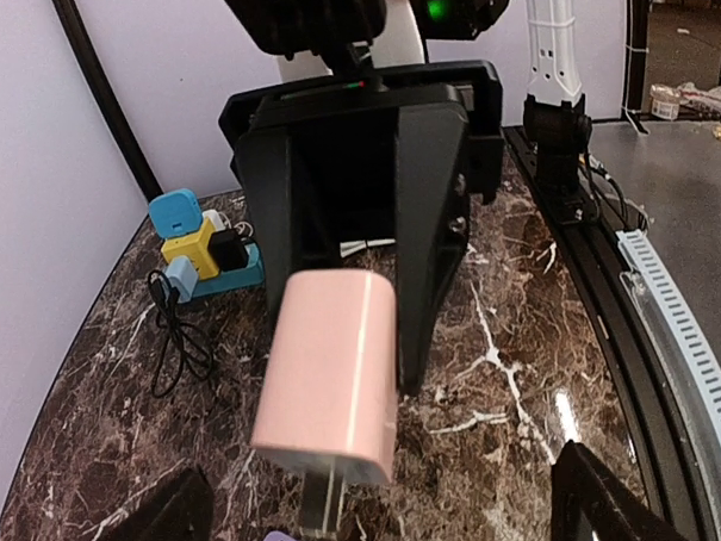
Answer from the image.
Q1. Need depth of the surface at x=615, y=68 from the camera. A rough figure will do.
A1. 61 cm.

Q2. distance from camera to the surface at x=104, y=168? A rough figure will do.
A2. 69 cm.

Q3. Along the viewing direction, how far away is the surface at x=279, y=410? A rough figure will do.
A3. 8 cm.

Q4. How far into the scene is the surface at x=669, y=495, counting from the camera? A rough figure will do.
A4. 23 cm.

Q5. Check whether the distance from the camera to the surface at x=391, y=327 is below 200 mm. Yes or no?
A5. Yes.

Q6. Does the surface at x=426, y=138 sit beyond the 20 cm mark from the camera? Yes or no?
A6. No.

